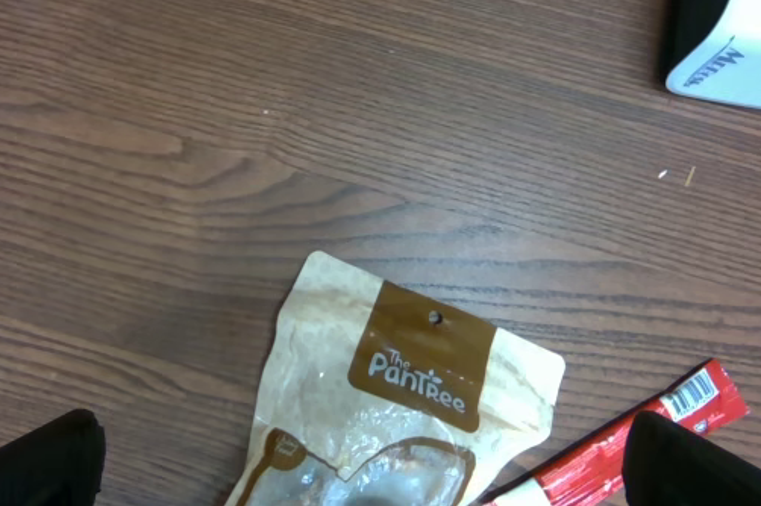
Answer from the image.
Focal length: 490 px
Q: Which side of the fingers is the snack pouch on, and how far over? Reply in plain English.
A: To line the gripper up with the snack pouch, it needs to move 2.5 centimetres to the right.
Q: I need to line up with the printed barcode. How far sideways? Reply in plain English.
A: The left-right offset of the printed barcode with respect to the end effector is 19.0 centimetres to the right.
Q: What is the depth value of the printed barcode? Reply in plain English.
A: From where the picture was taken, the printed barcode is about 27.4 centimetres away.
